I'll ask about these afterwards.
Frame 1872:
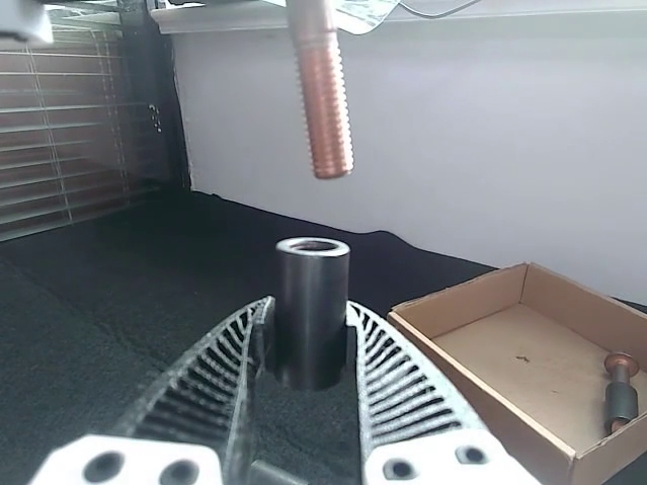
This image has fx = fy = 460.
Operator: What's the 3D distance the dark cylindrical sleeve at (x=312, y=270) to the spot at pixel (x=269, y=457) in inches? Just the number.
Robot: 8.0
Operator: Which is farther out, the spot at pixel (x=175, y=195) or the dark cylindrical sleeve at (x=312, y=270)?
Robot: spot at pixel (x=175, y=195)
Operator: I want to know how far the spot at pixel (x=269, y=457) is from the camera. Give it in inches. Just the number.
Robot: 10.8
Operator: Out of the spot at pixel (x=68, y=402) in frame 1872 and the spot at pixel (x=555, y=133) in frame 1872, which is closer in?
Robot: spot at pixel (x=68, y=402) in frame 1872
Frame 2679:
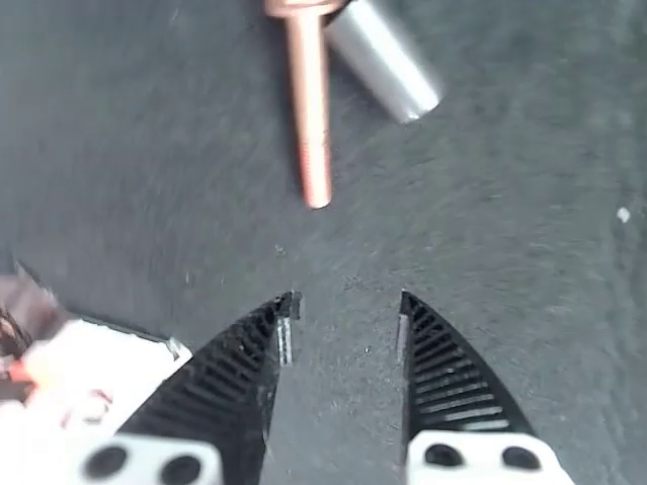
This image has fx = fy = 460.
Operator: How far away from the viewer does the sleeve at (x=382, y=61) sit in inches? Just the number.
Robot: 5.1
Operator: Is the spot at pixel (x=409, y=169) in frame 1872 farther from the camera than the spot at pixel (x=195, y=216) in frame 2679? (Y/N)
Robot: Y
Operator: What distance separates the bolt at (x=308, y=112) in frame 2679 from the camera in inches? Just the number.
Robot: 5.8
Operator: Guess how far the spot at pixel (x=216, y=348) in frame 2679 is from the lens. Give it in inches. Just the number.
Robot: 4.2
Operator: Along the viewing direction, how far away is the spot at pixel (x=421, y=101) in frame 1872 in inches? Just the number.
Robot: 19.7
